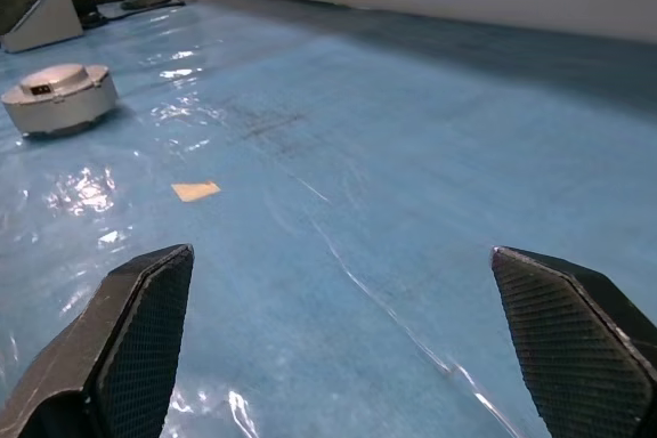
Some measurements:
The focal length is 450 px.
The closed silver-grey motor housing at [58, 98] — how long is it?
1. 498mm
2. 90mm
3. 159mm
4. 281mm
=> 2
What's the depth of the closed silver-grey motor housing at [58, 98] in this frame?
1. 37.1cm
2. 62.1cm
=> 1
